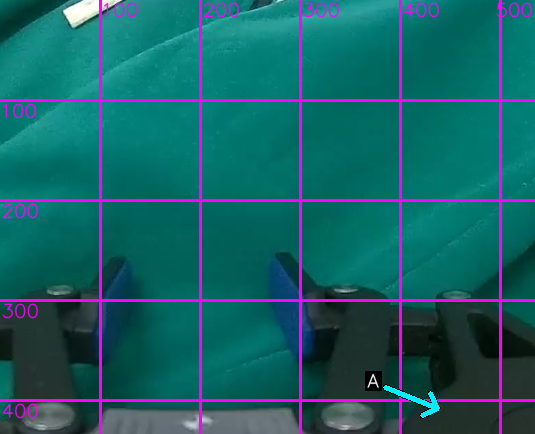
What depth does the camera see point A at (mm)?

60 mm

